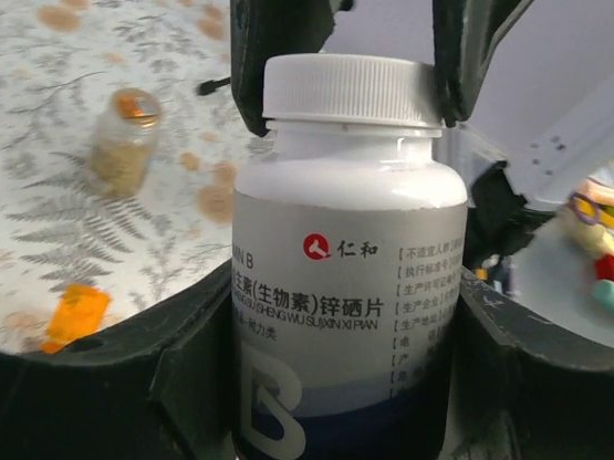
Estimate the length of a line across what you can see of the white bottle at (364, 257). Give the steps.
Actual span ≈ 4.6 cm
Edge pixels: (233, 257), (460, 257)
Apparent span = 460 - 233 = 227 px
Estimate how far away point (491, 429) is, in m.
0.083
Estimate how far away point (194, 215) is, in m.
0.451
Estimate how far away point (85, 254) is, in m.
0.376
